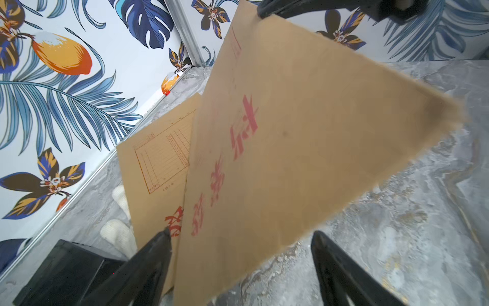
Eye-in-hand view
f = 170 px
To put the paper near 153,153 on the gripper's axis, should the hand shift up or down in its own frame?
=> down
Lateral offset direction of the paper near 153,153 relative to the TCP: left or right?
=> left
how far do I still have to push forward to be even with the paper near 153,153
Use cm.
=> 24.5 cm
